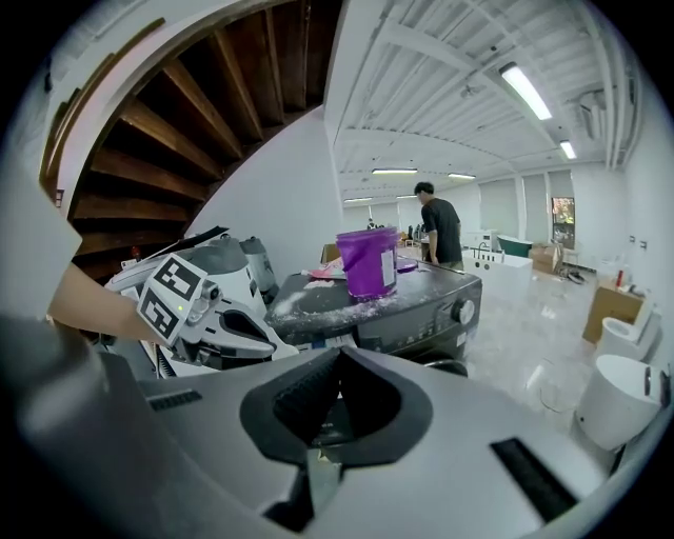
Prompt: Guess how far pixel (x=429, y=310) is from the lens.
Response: ~32.0 centimetres

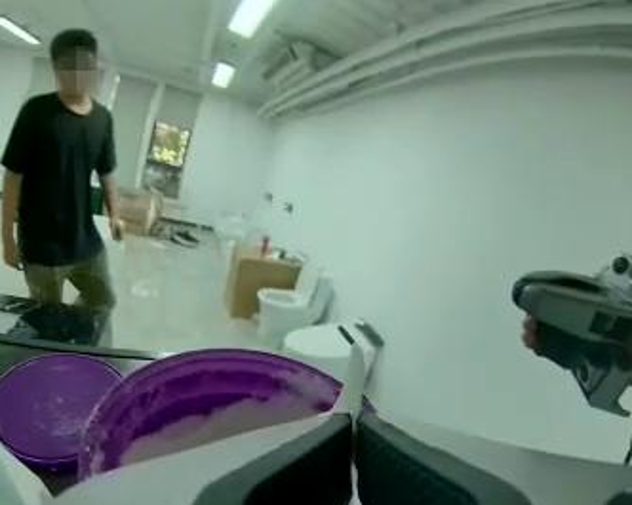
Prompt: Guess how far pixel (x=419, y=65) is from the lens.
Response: ~192.3 centimetres

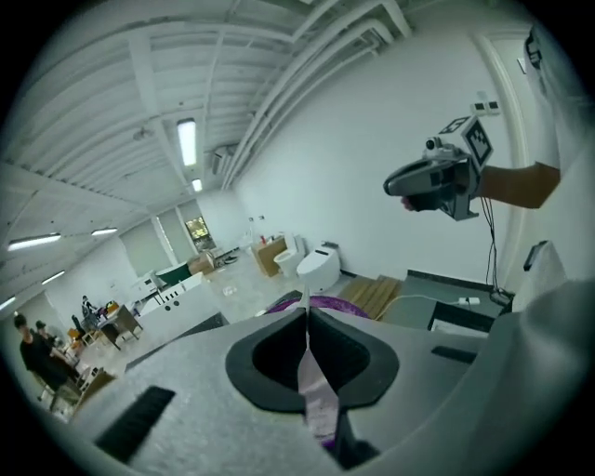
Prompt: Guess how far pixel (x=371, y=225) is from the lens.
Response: ~150.0 centimetres

